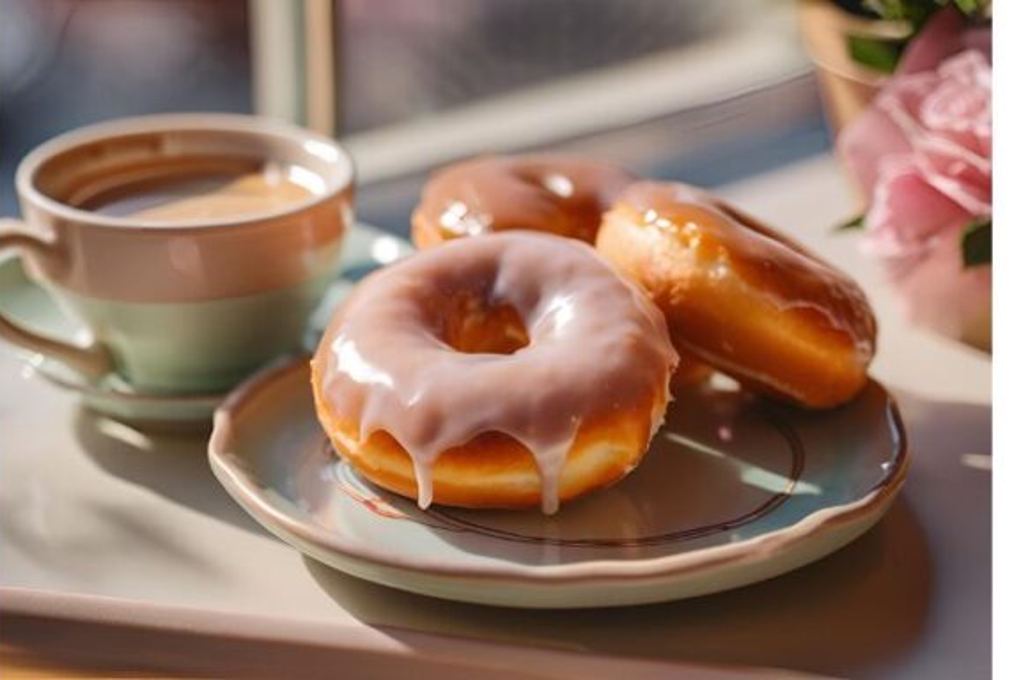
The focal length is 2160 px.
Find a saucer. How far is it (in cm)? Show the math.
Position in the image: (598, 542)
Endpoints: (241, 505), (890, 500)
Apparent size = sqrt((890 - 241)**2 + (505 - 500)**2) = 649 px
Real size ~ 16.5 cm
Distance = focal length * real size / apparent size = 2160 * 16.5 / 649 = 54.9 cm
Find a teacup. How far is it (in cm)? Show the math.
Position in the image: (179, 245)
Endpoints: (27, 270), (350, 213)
Apparent size = sqrt((350 - 27)**2 + (270 - 213)**2) = 328 px
Real size ~ 9.4 cm
Distance = focal length * real size / apparent size = 2160 * 9.4 / 328 = 61.9 cm
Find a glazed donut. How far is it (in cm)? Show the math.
Position in the image: (495, 374)
Endpoints: (314, 385), (676, 360)
Apparent size = sqrt((676 - 314)**2 + (385 - 360)**2) = 363 px
Real size ~ 9.1 cm
Distance = focal length * real size / apparent size = 2160 * 9.1 / 363 = 54.1 cm
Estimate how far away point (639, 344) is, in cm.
54.5
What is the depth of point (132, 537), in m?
0.574
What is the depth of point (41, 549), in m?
0.570
